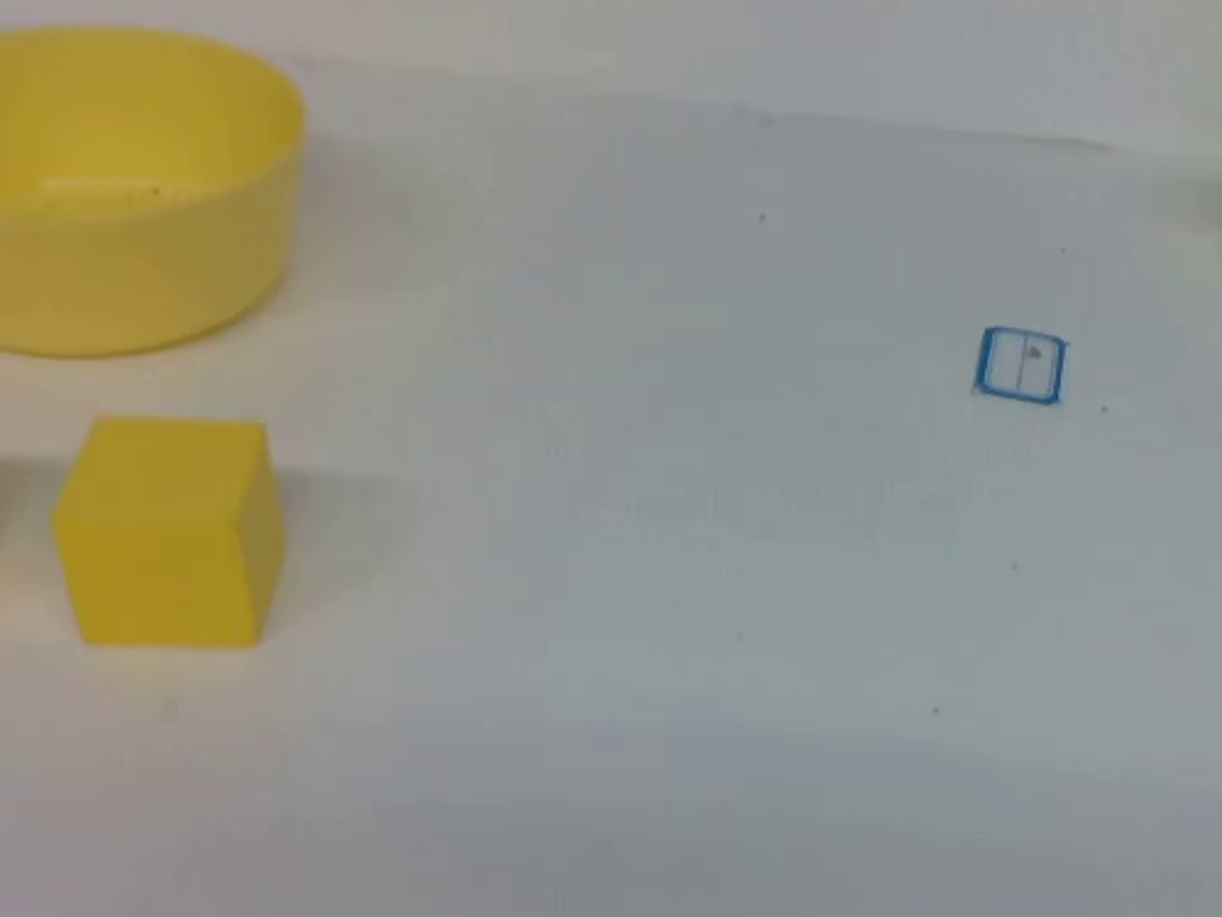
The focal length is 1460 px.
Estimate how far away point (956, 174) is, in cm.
54.5
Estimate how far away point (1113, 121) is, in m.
0.567
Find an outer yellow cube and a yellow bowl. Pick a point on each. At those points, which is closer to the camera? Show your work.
Outer yellow cube: at (164, 517), depth ≈ 30.5 cm
Yellow bowl: at (150, 145), depth ≈ 46.4 cm
Compare the depths: 30.5 < 46.4
Closer to the camera: outer yellow cube
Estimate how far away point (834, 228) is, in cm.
50.5
